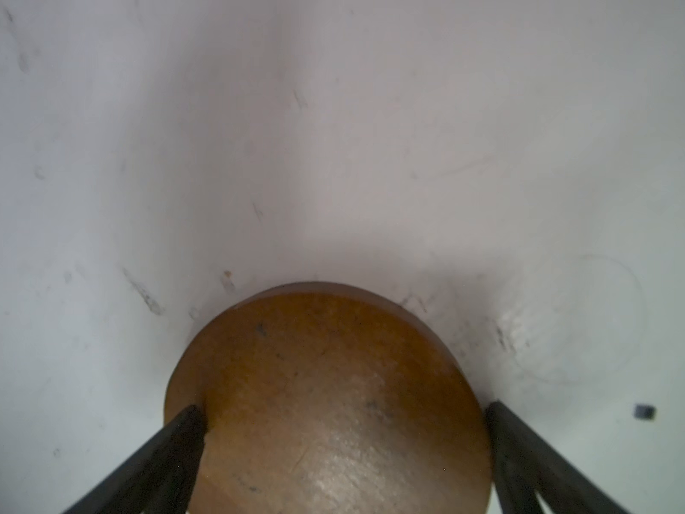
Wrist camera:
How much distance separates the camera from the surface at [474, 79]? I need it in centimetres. Around 7.8 centimetres.
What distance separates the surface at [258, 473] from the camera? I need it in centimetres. Around 9.5 centimetres.
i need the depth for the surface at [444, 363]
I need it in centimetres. Around 8.5 centimetres.
